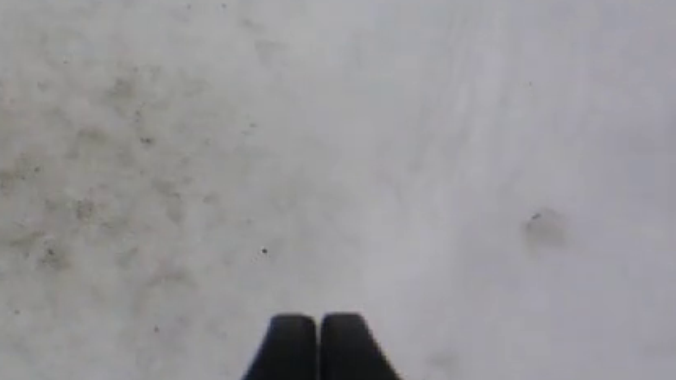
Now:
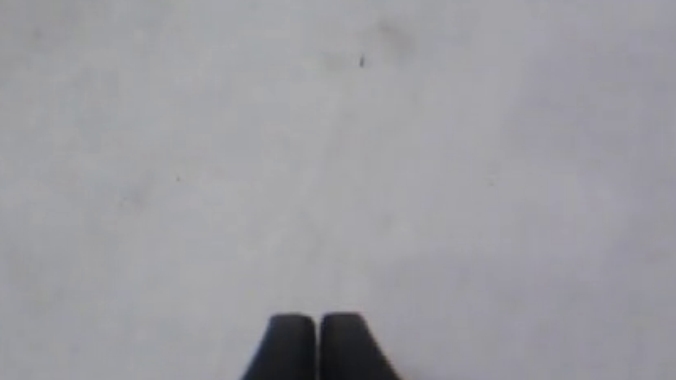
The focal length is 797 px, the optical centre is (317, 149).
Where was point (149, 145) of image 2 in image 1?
out of view
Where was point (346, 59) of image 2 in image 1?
[413, 377]
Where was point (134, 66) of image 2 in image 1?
out of view
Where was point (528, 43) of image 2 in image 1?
[531, 357]
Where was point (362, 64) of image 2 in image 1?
out of view
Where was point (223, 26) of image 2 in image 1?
hidden
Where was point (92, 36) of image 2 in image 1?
hidden
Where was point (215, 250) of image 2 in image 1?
out of view
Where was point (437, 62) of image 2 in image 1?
[472, 376]
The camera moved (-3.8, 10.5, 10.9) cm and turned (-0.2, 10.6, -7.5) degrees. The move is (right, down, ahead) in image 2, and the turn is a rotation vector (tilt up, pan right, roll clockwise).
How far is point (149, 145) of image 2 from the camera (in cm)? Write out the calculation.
In image 1: out of view, so can't triangulate
Depth ≈ 18.2 cm
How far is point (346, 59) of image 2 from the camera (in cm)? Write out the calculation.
In image 1: (413, 377)
Lens distortion: small
Corrected for the turn = (413, 377) rotated by (0.2, -10.6, 7.5) degrees = (235, 375)
Disparity in y = 375 - 59 = 316 px
Pixels from centre = 375 - 149 = 226 px
Depth = (focal length · move down - pixels from centre · move ahead) / disparity = (797 · 10.5 - 226 · 10.9) / 316 = (8368.5 - 2463.4) / 316 = 5905.1 / 316 = 18.7 cm
